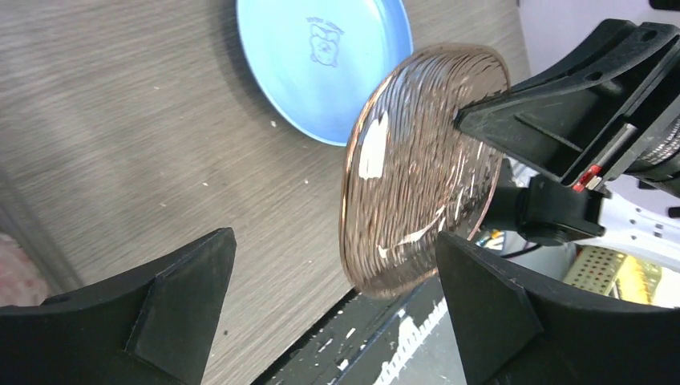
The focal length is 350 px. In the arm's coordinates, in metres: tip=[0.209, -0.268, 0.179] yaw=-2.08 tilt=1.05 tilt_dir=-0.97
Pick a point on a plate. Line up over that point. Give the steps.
Plate: pixel (324, 46)
Spot straight below the gripper: (208, 219)
Error right in the image ≈ 0.103 m
Error up in the image ≈ 0.165 m
Image right, in the arm's axes = (cos(yaw), sin(yaw)) = (cos(-2.08), sin(-2.08)) = (-0.487, -0.873)
Image up, in the arm's axes = (-sin(yaw), cos(yaw)) = (0.873, -0.487)
Move = error right × image right + error up × image up = 0.103 × (-0.487, -0.873) + 0.165 × (0.873, -0.487) = (0.094, -0.170) m
New position = tip + move = (0.209, -0.268) + (0.094, -0.170) = (0.303, -0.438) m
Distance to move = √(0.094² + (-0.170)²) = 0.194 m
Already lined up (within 0.02 m)? 0.194 ≥ 0.02, so no
